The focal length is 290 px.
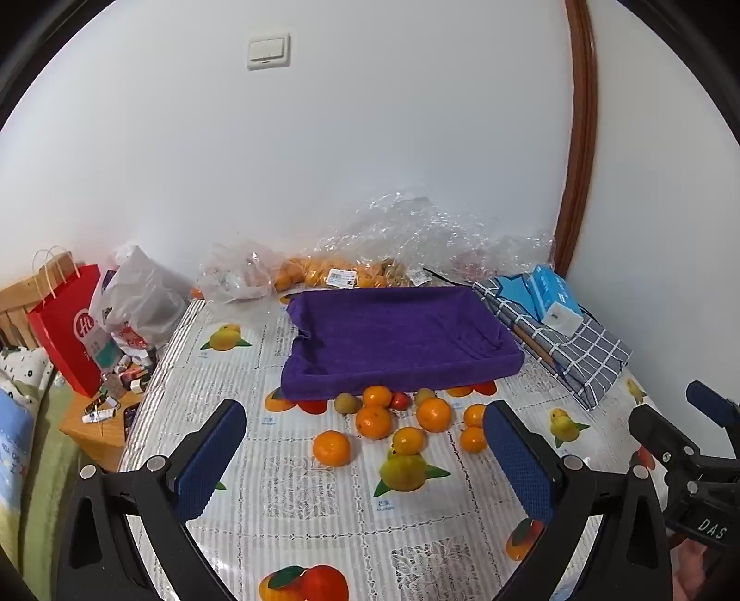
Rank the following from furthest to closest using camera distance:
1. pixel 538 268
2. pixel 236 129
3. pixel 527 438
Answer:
pixel 538 268 → pixel 236 129 → pixel 527 438

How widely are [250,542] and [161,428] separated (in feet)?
0.64

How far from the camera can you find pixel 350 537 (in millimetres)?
217

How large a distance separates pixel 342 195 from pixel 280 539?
0.61 m

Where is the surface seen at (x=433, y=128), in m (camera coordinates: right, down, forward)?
(0.151, -0.426, 0.512)

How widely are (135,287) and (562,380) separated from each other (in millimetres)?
823

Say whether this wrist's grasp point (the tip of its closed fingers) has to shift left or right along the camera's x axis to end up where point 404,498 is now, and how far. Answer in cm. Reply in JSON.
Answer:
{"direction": "right", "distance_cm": 4.1}

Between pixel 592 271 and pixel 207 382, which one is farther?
pixel 592 271

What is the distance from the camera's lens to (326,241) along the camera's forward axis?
611mm

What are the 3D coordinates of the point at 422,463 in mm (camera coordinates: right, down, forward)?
(64, 160, 289)

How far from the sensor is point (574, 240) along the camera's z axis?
64.4 cm

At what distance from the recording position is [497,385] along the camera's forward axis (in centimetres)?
38.8

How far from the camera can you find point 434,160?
557mm

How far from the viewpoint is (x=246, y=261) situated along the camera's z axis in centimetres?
42.4

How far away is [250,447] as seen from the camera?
29.2 centimetres

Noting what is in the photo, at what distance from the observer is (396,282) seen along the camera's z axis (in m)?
0.57

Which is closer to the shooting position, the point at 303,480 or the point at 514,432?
the point at 514,432

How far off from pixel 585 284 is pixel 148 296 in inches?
43.88

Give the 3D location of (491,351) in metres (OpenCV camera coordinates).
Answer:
(0.211, 0.050, 0.439)

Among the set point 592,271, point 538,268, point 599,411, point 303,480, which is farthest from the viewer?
point 592,271

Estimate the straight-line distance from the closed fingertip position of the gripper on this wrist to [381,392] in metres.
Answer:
0.22

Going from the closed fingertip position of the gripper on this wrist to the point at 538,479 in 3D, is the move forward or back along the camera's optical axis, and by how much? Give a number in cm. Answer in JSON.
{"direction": "back", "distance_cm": 6.7}

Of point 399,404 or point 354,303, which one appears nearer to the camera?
point 399,404

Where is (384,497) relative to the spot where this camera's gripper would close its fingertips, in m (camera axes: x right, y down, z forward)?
(0.020, 0.147, 0.123)

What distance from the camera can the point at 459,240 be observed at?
24.96 inches

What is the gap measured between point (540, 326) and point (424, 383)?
10.14 inches

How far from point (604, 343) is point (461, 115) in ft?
1.92
